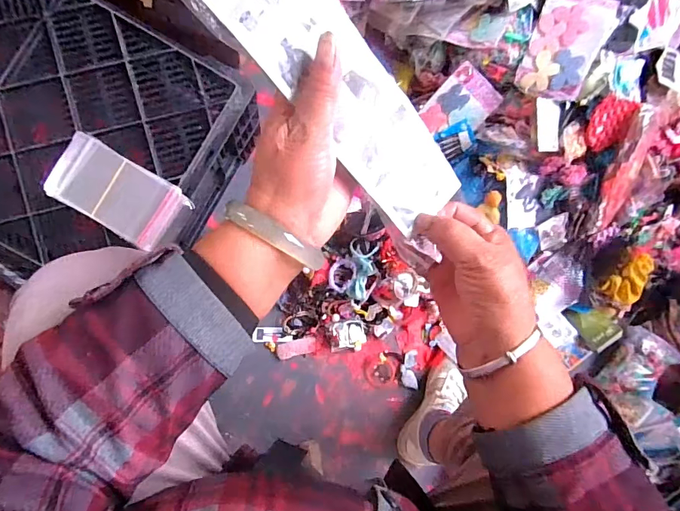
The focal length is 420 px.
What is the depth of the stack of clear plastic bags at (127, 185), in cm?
57.3
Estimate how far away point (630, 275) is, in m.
0.71
